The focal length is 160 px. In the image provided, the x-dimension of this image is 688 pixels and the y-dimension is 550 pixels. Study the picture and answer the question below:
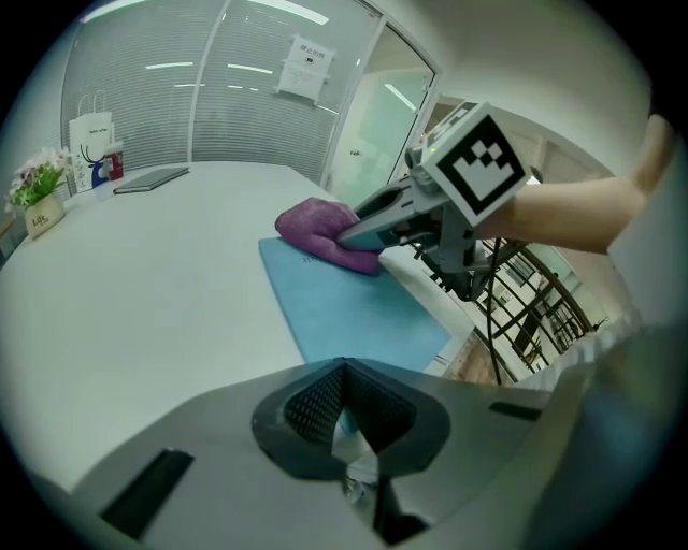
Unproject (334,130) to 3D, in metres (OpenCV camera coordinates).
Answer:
(-0.068, -1.258, 1.119)

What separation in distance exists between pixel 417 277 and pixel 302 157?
4.755 ft

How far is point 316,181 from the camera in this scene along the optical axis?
1.402 meters

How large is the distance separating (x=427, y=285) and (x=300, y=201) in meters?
0.326

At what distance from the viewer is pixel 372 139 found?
5.852 ft

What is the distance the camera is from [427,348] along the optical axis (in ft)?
0.480

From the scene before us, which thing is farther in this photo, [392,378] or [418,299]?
[418,299]

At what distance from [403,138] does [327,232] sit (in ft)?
7.151

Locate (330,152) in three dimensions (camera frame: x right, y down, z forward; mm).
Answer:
(-110, -1115, 1244)

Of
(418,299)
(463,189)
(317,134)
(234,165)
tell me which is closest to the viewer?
(463,189)

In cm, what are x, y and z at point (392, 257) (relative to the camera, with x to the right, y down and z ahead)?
(8.9, -3.3, 27.9)

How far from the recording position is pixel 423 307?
195 mm

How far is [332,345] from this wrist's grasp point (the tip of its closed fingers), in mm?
20

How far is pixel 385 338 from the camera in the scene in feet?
0.462

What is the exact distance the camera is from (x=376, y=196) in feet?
0.614

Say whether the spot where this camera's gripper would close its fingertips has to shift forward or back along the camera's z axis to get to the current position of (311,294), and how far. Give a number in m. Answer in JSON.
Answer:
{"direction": "forward", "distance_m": 0.044}

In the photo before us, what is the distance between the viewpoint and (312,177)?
135.7 cm

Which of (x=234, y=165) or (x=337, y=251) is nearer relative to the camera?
(x=337, y=251)

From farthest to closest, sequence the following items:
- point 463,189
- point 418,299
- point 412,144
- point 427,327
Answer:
1. point 412,144
2. point 418,299
3. point 427,327
4. point 463,189

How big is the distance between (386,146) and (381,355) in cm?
238.0

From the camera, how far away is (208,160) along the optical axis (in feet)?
2.651

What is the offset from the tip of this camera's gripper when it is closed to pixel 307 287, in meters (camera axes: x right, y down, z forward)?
(-0.043, -0.042, 0.050)

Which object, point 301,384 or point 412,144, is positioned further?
point 412,144

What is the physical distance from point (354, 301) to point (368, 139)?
2.561 m

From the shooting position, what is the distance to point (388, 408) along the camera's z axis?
0.061m

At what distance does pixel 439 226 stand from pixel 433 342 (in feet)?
0.396

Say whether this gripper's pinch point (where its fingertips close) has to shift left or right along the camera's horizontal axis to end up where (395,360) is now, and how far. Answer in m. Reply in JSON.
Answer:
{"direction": "right", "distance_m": 0.037}
